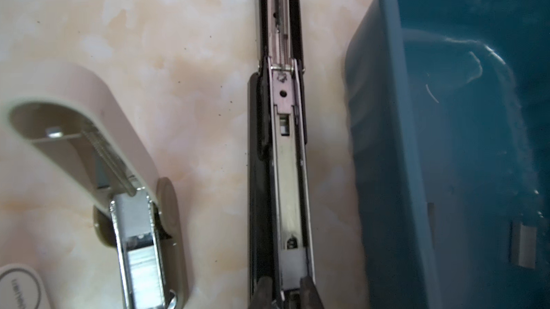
Q1. Based on the photo, which is closer to the gripper's fingertips: the round badge at pixel (15, 296) or the small beige plastic stapler at pixel (124, 151)?
A1. The small beige plastic stapler.

Q2. In the frame, are the jaws right or left of the staples at pixel (522, 244)?
A2. Left.

Q3. depth check: moving the round badge at pixel (15, 296) to the staples at pixel (522, 244), does it go closer to the camera or farther from it?
A3. Farther.

Q4. To reach the small beige plastic stapler at pixel (124, 151) in this image, which way should the staples at pixel (522, 244) go vertically?
A4. Up.

